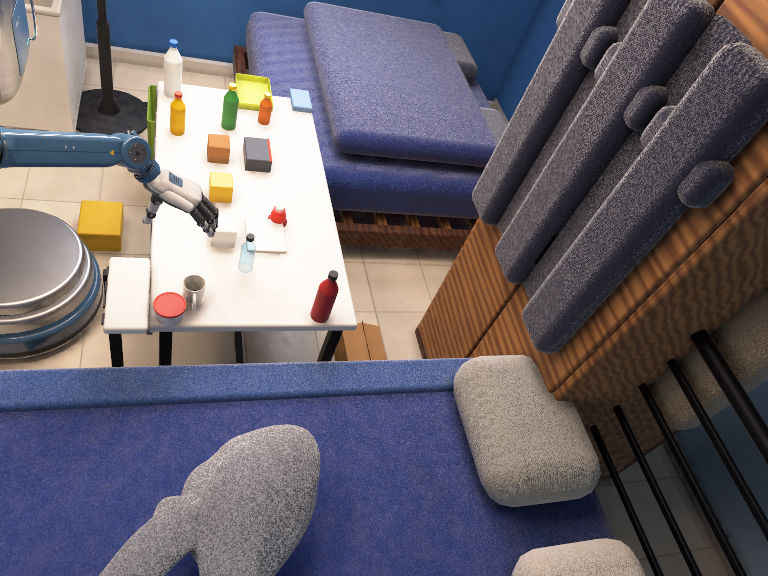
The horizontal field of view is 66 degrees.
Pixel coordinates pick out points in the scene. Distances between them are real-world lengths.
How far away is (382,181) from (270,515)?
6.086 ft

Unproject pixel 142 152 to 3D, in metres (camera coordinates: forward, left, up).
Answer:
(1.406, 0.571, 0.321)

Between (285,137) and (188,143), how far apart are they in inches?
16.01

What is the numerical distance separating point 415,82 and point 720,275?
84.48 inches

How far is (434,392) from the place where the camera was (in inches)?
80.38

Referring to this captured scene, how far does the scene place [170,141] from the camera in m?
2.312

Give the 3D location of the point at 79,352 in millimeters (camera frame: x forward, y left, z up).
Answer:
(2428, 1244, -263)

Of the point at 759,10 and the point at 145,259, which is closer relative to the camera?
the point at 759,10

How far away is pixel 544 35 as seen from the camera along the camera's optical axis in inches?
158.75

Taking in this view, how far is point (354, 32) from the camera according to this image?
3.373 meters

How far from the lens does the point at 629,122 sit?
1509 mm

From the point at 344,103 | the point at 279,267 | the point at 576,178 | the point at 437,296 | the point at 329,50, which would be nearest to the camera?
the point at 576,178

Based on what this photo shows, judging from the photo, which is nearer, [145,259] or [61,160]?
[61,160]

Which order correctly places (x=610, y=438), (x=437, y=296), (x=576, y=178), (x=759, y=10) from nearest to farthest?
(x=759, y=10) < (x=576, y=178) < (x=610, y=438) < (x=437, y=296)

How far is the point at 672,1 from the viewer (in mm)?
1373

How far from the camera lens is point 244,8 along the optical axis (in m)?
3.672

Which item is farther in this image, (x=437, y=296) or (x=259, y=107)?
(x=437, y=296)

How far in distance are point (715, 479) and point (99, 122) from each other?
3.603 m

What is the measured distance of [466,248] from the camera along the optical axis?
2464mm

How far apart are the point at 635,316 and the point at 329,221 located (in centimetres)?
116.8

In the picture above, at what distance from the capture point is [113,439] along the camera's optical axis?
5.375 ft

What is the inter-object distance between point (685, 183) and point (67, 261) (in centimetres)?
216.7

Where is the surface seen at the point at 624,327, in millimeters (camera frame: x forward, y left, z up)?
(1631, -660, -108)
